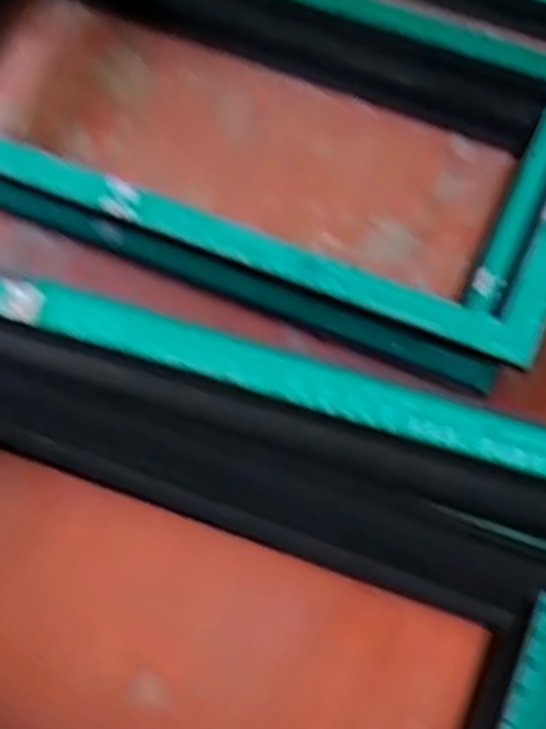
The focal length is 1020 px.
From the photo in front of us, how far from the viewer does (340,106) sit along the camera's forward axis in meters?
1.56

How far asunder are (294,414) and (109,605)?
40.4 centimetres

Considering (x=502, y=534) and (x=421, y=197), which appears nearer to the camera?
(x=502, y=534)

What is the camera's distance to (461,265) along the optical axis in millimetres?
1515

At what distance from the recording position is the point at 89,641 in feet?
3.83

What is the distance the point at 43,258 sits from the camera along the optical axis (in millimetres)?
1531

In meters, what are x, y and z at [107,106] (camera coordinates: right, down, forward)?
(-0.252, -0.391, 1.609)

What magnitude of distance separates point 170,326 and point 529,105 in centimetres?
77.6

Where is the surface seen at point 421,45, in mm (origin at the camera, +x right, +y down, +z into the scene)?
(214, -457, 1520)

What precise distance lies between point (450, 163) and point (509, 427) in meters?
0.74

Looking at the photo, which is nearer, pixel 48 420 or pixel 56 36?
pixel 48 420

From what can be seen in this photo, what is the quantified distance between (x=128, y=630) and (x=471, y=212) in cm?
79.1

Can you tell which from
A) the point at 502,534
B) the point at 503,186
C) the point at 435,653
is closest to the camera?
the point at 502,534

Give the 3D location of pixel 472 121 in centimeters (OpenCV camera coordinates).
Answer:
(29.7, -35.8, 155.5)

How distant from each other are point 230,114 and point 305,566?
0.70m

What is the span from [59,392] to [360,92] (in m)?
0.78

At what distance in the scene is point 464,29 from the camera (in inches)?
58.54

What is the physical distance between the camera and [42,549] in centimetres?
122.2

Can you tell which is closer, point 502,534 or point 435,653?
point 502,534

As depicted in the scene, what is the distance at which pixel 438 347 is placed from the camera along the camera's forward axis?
1.28m

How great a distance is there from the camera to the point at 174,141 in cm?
157.3

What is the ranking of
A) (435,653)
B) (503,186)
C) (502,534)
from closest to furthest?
(502,534) < (435,653) < (503,186)

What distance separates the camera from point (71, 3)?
169.3cm
